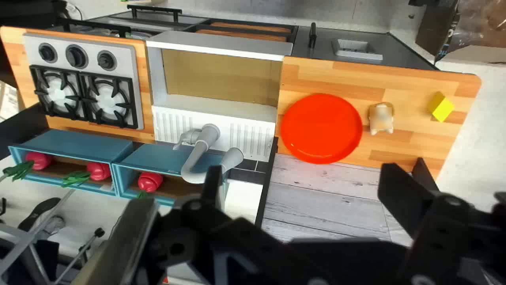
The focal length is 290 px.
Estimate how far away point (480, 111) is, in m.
1.222
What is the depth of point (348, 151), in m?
0.679
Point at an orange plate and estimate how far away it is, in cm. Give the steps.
Location: (322, 122)
Endpoints: (286, 146), (356, 111)
Size in the image = √((356 − 286)² + (146 − 111)²) = 78 px
Actual size ≈ 18.5 cm
Depth = focal length × actual size / size in the image = 290 × 18.5 / 78 = 68.8 cm
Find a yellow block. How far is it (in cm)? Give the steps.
Location: (440, 107)
Endpoints: (432, 99), (448, 115)
Size in the image = √((448 − 432)² + (115 − 99)²) = 23 px
Actual size ≈ 4.8 cm
Depth = focal length × actual size / size in the image = 290 × 4.8 / 23 = 60.5 cm
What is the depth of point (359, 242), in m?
0.098
